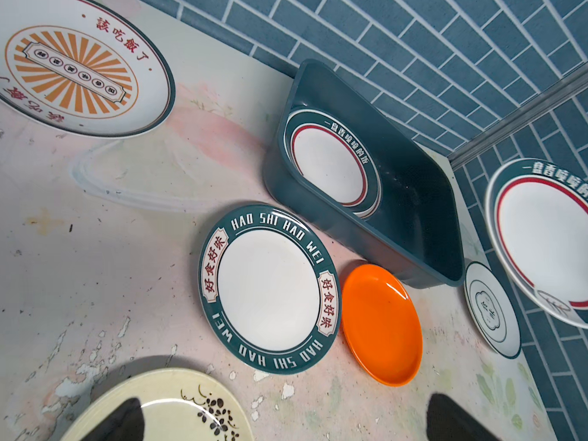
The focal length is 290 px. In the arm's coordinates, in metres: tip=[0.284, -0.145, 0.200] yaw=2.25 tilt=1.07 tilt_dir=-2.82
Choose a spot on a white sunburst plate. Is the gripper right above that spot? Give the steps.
White sunburst plate: pixel (55, 54)
Where the gripper would land: (155, 412)
Error right in the image ≈ -0.159 m
Error up in the image ≈ 0.309 m
Image right, in the arm's axes = (cos(yaw), sin(yaw)) = (cos(2.25), sin(2.25)) = (-0.628, 0.778)
Image up, in the arm's axes = (-sin(yaw), cos(yaw)) = (-0.778, -0.628)
Move = error right · image right + error up · image up = -0.159 · (-0.628, 0.778) + 0.309 · (-0.778, -0.628) = (-0.141, -0.318) m
Goal = tip + move = (0.284, -0.145) + (-0.141, -0.318) = (0.143, -0.463) m
Length of the move = √((-0.141)² + (-0.318)²) = 0.348 m
Lined up (within 0.02 m)? 0.348 ≥ 0.02, so no
